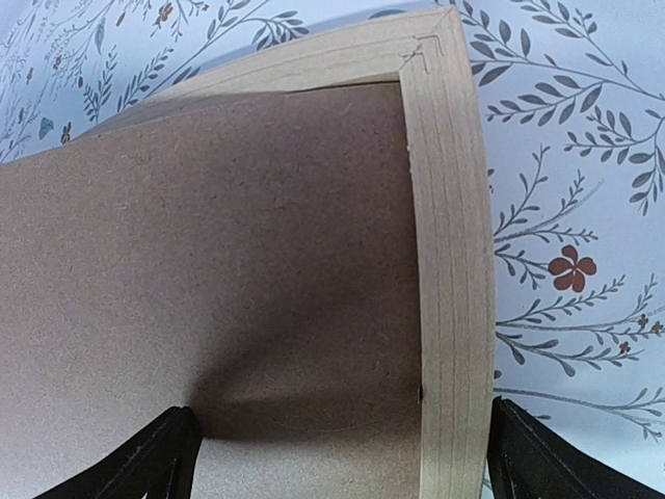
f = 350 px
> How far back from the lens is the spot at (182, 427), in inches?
roughly 3.4 inches
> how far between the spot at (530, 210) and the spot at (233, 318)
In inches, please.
roughly 3.6 inches
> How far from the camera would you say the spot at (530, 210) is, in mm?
roughly 93 millimetres
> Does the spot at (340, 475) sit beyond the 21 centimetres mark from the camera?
nope
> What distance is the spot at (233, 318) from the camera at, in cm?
roughly 9.4 centimetres
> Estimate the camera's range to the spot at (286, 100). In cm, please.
roughly 9.2 centimetres
